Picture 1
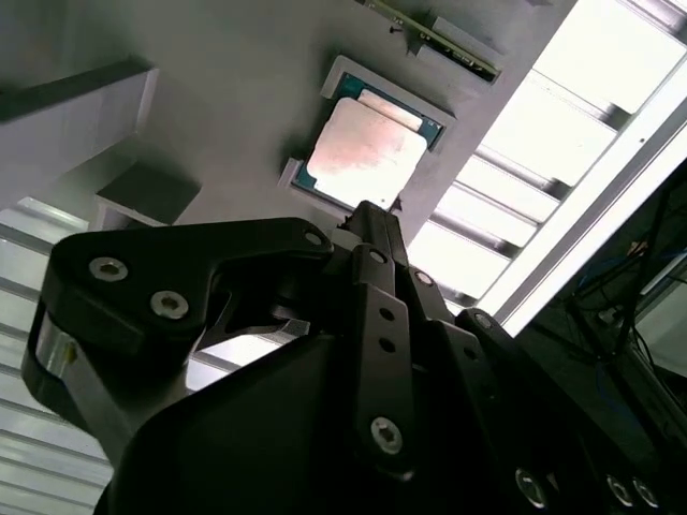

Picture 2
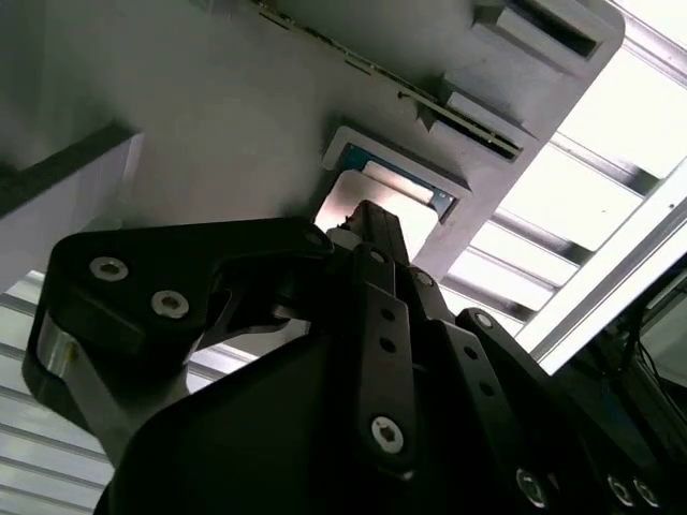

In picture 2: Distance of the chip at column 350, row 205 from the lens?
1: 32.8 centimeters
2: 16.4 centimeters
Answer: 2
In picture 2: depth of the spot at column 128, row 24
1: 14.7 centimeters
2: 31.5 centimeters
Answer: 1
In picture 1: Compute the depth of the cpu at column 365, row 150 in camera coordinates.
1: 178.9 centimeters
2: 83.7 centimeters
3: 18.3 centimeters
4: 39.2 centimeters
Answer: 3
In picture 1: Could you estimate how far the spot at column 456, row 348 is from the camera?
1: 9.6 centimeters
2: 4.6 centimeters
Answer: 1
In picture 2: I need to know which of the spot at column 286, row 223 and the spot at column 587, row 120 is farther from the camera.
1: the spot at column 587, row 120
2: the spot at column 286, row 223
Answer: 1
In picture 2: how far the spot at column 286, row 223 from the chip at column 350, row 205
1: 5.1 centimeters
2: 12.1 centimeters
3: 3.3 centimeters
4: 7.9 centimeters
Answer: 1
